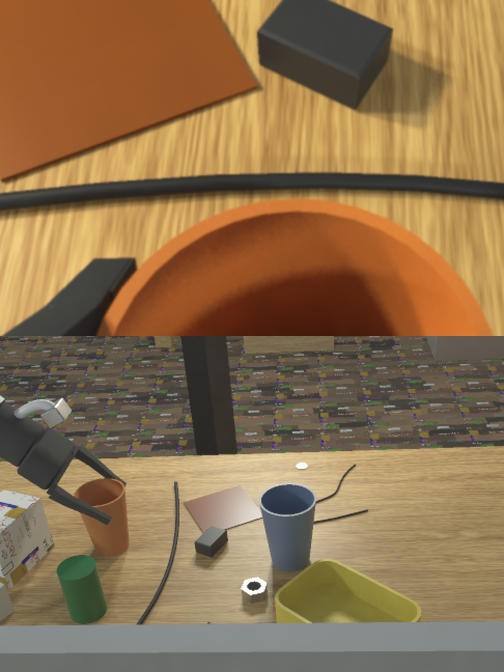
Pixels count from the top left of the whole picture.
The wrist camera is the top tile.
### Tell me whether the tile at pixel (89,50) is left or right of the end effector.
The answer is left.

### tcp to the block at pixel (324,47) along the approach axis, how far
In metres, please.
About 0.137 m along the axis.

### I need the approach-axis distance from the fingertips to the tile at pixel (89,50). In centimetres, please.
Around 15.4 cm forward.

